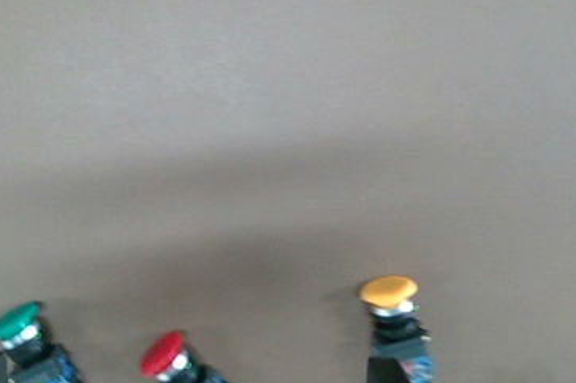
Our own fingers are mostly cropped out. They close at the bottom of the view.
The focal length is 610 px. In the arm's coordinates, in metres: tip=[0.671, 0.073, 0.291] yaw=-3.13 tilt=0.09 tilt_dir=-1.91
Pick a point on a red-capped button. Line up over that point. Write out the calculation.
Red-capped button: pixel (157, 360)
Spot straight below the gripper: (203, 217)
Gap right in the picture ~ -0.035 m
Gap up in the picture ~ -0.099 m
Picture right, in the arm's axes = (cos(yaw), sin(yaw)) = (cos(-3.13), sin(-3.13)) = (-1.000, -0.012)
Picture up, in the arm's axes = (-sin(yaw), cos(yaw)) = (0.012, -1.000)
Move = gap right * picture right + gap up * picture up = -0.035 * (-1.000, -0.012) + (-0.099) * (0.012, -1.000) = (0.034, 0.099) m
New position = tip + move = (0.671, 0.073) + (0.034, 0.099) = (0.705, 0.172) m
Length of the move = sqrt(0.034**2 + 0.099**2) = 0.105 m
Already lined up (within 0.02 m)? 0.105 >= 0.02, so no
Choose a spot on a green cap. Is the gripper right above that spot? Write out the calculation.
Green cap: pixel (19, 317)
Spot straight below the gripper: (203, 217)
Gap right in the picture ~ -0.132 m
Gap up in the picture ~ -0.066 m
Picture right, in the arm's axes = (cos(yaw), sin(yaw)) = (cos(-3.13), sin(-3.13)) = (-1.000, -0.012)
Picture up, in the arm's axes = (-sin(yaw), cos(yaw)) = (0.012, -1.000)
Move = gap right * picture right + gap up * picture up = -0.132 * (-1.000, -0.012) + (-0.066) * (0.012, -1.000) = (0.131, 0.068) m
New position = tip + move = (0.671, 0.073) + (0.131, 0.068) = (0.802, 0.141) m
Length of the move = sqrt(0.131**2 + 0.068**2) = 0.148 m
Lined up (within 0.02 m)? 0.148 >= 0.02, so no
